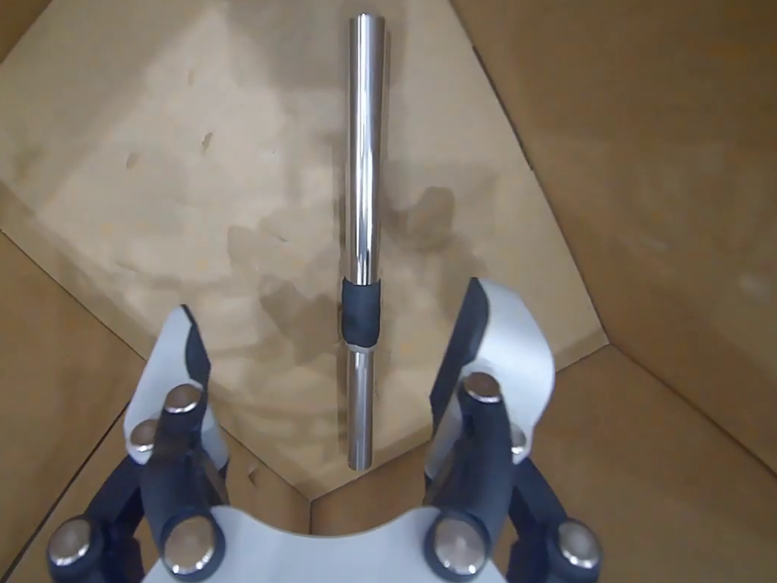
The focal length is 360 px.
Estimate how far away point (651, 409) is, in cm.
16.0
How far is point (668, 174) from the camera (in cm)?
8.7
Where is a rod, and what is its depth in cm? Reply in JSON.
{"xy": [367, 28], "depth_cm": 12.6}
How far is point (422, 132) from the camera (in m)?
0.154
